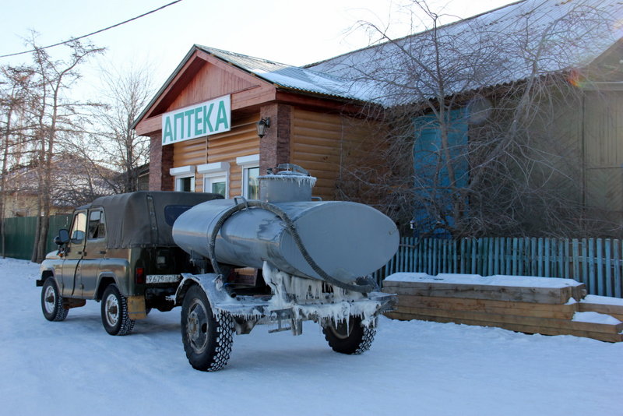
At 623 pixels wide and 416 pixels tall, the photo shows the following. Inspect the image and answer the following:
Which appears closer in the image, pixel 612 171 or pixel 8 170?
pixel 612 171

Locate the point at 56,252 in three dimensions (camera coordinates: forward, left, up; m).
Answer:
(10.56, 4.60, -0.81)

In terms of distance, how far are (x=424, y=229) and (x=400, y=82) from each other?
294cm

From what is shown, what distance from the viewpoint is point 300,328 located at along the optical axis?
6.24m

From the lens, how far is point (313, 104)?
1330 centimetres

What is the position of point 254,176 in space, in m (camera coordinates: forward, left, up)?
(14.63, 1.43, 0.79)

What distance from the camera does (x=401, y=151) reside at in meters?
12.2

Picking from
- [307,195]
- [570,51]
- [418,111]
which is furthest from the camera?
[418,111]

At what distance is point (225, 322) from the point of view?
621cm

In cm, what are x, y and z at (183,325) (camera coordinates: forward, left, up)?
(673, 147, -135)

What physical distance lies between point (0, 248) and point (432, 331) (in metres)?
27.0

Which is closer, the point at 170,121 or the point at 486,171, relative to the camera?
the point at 486,171

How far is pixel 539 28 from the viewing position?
11.1 m

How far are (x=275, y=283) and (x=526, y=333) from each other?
4.22m

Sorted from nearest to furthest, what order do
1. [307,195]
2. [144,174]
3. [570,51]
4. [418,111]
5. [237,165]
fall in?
[307,195]
[570,51]
[418,111]
[237,165]
[144,174]

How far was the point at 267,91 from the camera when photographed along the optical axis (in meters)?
12.9

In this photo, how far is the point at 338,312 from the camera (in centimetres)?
639

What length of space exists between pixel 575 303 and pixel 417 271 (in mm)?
3444

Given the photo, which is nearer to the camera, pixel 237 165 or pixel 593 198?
pixel 593 198

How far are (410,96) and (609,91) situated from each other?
4.19 metres

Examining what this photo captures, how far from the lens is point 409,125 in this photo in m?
12.1

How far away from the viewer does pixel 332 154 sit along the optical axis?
547 inches

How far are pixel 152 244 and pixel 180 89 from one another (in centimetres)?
883
